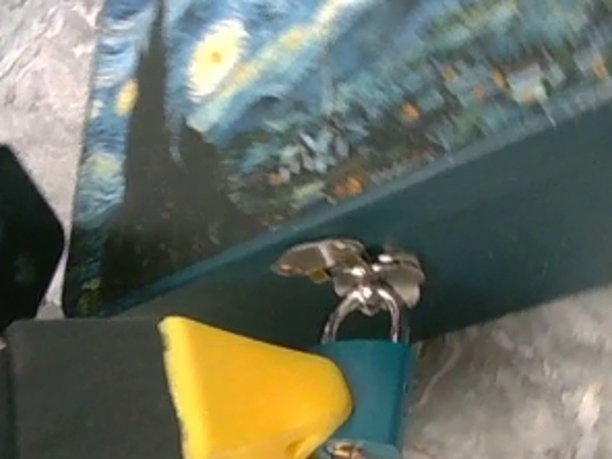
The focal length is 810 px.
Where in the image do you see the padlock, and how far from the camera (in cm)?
(373, 387), 17.3 cm

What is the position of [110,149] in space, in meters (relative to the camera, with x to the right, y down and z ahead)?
(-0.055, -0.022, 0.235)

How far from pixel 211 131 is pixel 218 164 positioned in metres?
0.011

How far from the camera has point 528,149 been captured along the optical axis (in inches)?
5.40

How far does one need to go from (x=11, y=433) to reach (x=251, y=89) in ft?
0.302

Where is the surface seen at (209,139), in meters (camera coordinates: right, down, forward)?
(-0.023, -0.021, 0.200)

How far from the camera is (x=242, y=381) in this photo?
158mm

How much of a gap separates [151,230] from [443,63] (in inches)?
3.48

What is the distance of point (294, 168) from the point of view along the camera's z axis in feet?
0.566

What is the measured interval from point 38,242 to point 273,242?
8.4 cm

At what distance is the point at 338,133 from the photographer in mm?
167

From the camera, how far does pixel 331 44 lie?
179 mm

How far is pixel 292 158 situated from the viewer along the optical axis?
17.4 cm

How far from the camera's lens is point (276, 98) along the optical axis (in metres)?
0.186

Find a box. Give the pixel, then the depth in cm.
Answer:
[410,25], 16.2 cm

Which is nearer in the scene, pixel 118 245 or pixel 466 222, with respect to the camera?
pixel 466 222

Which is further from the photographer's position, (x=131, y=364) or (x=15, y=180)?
(x=15, y=180)

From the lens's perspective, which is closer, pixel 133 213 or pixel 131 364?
pixel 131 364

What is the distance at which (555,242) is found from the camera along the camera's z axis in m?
0.169
